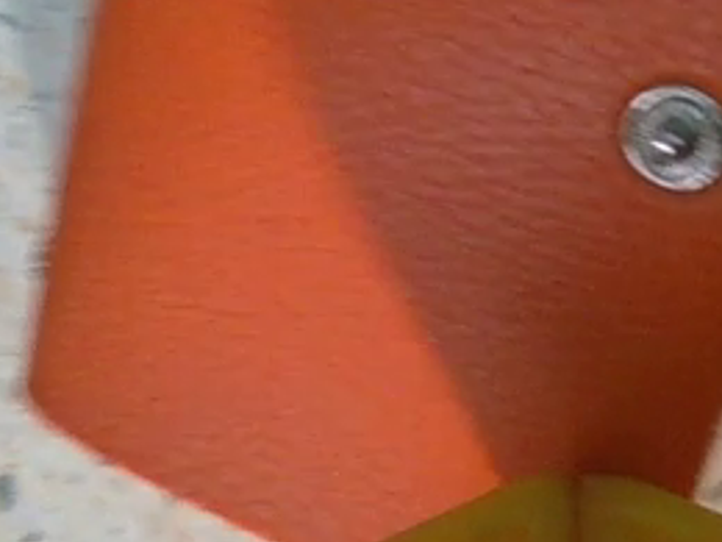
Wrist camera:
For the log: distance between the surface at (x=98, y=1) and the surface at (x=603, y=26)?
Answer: 5.0 cm
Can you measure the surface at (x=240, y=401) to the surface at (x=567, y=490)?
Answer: 3.4 cm
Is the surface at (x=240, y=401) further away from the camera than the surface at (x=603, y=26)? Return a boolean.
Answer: true
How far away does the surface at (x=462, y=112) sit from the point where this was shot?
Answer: 8.6 cm
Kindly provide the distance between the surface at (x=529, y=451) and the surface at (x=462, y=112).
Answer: 2.9 cm
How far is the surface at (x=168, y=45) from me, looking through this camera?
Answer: 10.0 cm
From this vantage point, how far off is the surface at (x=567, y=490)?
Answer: 8.8 cm
